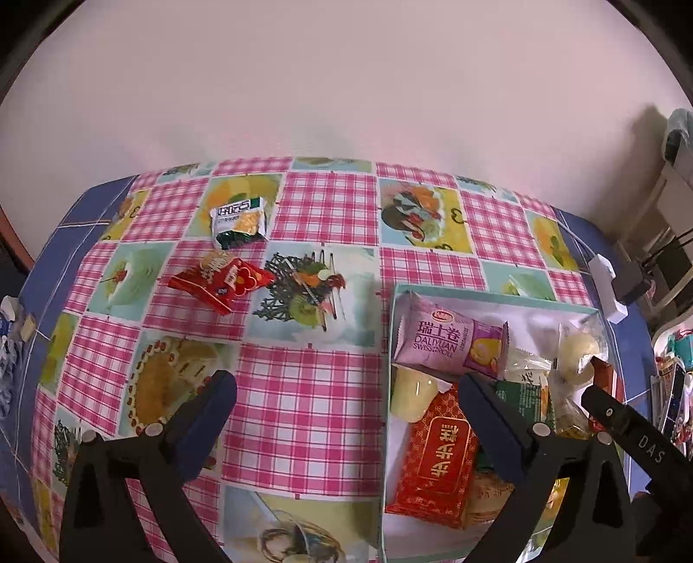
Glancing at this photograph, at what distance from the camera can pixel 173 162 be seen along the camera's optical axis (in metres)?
0.36

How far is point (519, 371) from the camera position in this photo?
0.643ft

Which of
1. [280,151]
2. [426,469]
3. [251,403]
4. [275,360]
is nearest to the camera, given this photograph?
[426,469]

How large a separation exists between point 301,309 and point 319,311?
0.02 metres

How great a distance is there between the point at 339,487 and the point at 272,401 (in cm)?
8.7

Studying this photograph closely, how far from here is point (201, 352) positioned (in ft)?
0.69

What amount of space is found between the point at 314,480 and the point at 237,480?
0.198 ft

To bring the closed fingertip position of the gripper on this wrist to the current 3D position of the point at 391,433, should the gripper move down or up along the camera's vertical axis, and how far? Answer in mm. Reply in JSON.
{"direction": "down", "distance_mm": 70}

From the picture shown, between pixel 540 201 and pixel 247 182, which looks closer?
pixel 247 182

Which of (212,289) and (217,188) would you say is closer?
(212,289)

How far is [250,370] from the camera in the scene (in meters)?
0.21

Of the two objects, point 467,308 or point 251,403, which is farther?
point 467,308

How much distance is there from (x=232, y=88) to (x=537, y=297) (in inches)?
19.67

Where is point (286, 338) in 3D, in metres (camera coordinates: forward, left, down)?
(0.225, 0.051, 0.036)

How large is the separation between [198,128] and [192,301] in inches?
11.70

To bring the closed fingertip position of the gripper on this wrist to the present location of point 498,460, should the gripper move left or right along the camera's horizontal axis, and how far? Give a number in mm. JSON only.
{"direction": "right", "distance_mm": 52}

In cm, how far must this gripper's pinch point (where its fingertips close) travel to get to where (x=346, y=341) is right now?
9.7

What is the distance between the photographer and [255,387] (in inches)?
7.88

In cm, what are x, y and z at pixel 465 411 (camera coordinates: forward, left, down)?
(9.6, -5.0, 4.8)

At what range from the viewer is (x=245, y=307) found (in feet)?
0.78

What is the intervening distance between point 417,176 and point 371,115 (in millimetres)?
110

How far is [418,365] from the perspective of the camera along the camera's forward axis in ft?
0.64

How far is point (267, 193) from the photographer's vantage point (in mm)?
320

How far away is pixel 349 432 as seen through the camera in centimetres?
18.7

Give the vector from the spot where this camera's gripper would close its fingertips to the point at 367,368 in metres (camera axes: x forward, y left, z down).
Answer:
(0.085, -0.019, 0.024)

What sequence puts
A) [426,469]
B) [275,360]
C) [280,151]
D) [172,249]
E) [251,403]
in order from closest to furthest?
[426,469] → [251,403] → [275,360] → [172,249] → [280,151]

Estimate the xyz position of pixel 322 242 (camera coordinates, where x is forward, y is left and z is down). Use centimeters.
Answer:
(28.6, 2.5, -6.0)
